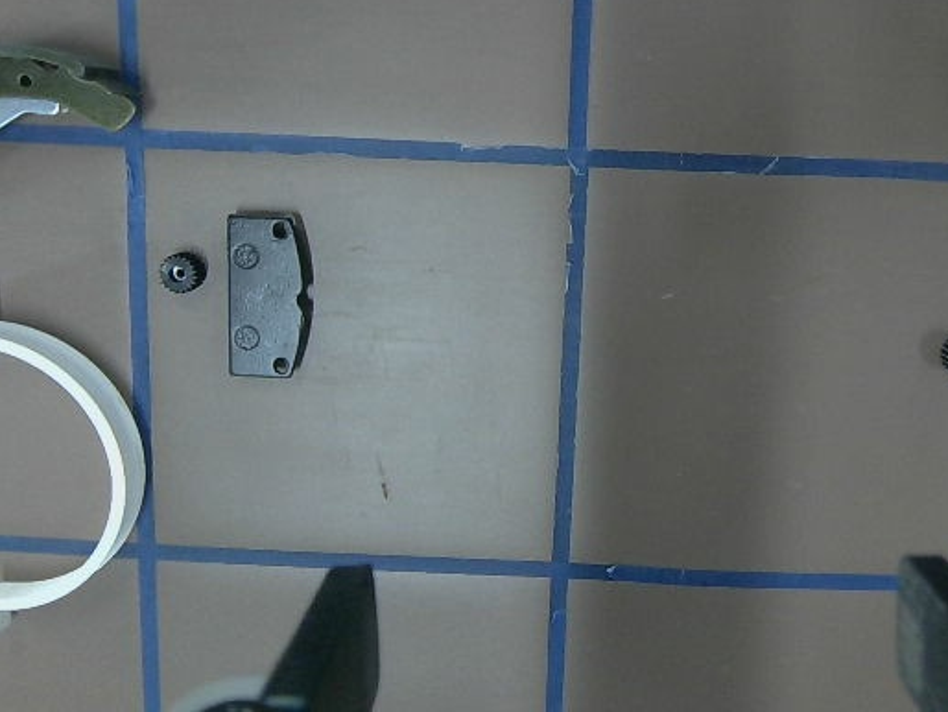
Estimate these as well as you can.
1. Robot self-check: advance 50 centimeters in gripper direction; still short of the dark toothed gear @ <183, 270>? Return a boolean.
False
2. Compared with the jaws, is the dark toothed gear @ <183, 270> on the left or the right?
left
